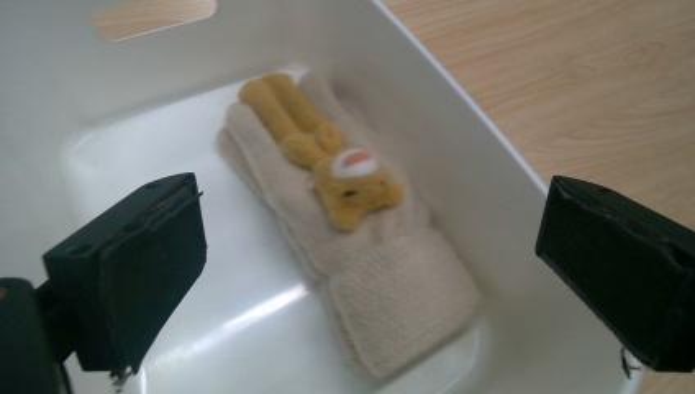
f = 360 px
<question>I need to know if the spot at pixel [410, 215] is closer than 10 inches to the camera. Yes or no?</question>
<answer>yes</answer>
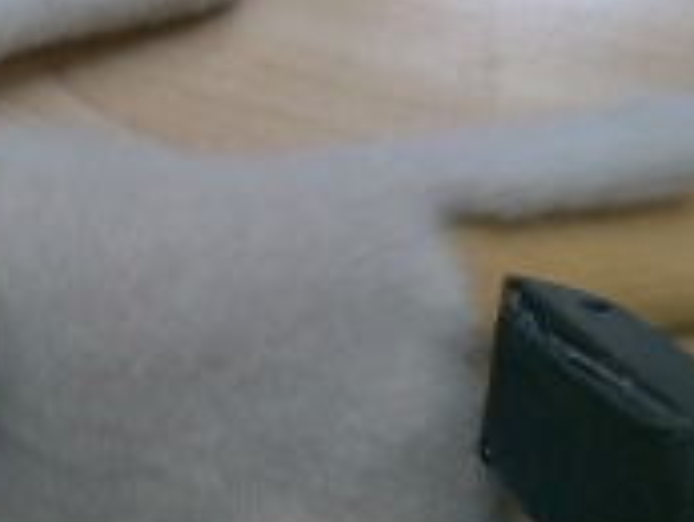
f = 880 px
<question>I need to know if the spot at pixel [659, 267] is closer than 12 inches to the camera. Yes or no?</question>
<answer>yes</answer>
